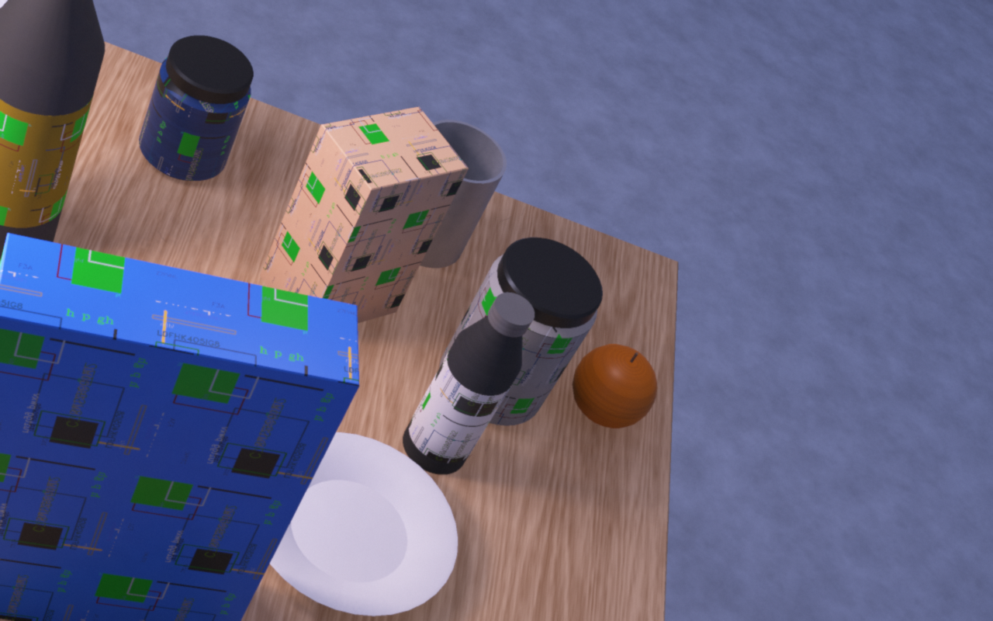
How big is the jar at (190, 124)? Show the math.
Physical size ≈ 11.7 cm
Opposite edges: (173, 177), (219, 39)
Apparent size = sqrt((219 - 173)^2 + (177 - 39)^2) = 145 px
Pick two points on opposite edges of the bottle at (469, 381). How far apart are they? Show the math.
Physical size ≈ 5.0 cm
Opposite edges: (442, 364), (502, 401)
Apparent size = sqrt((502 - 442)^2 + (401 - 364)^2) = 70 px
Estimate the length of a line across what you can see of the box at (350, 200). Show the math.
Physical size ≈ 11.3 cm
Opposite edges: (299, 179), (434, 234)
Apparent size = sqrt((434 - 299)^2 + (234 - 179)^2) = 146 px
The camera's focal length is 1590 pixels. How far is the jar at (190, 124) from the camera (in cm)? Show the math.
Distance = focal length * physical size / apparent size = 1590 * 11.7 / 145 = 128.3 cm
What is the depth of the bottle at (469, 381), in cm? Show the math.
Distance = focal length * physical size / apparent size = 1590 * 5.0 / 70 = 113.6 cm
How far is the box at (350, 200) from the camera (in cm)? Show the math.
Distance = focal length * physical size / apparent size = 1590 * 11.3 / 146 = 123.1 cm
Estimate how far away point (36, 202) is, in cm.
113.2
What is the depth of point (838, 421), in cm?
239.2
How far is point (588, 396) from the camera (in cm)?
125.9
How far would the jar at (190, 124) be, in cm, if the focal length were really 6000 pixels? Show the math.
Distance = focal length * physical size / apparent size = 6000 * 11.7 / 145 = 484.1 cm
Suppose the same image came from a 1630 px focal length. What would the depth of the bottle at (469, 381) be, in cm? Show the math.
Distance = focal length * physical size / apparent size = 1630 * 5.0 / 70 = 116.4 cm
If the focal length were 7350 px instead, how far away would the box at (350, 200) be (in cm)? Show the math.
Distance = focal length * physical size / apparent size = 7350 * 11.3 / 146 = 568.9 cm
